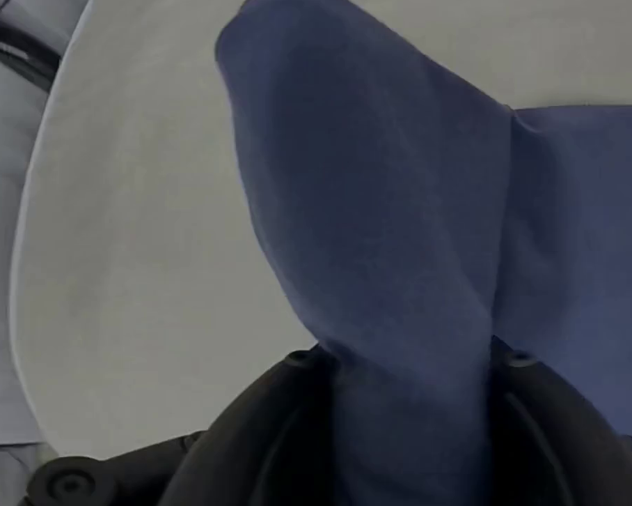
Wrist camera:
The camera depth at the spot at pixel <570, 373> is 15cm.
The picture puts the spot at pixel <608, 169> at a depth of 15cm.
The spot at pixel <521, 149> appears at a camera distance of 16cm.
